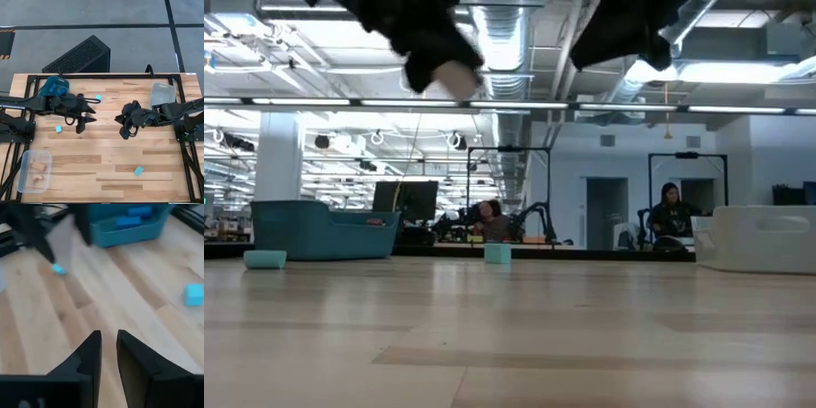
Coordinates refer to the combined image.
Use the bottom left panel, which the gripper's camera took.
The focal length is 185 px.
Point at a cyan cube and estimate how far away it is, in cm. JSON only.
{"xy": [194, 294], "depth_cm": 33.4}
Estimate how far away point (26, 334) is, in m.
0.379
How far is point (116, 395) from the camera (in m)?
0.291
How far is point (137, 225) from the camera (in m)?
0.465
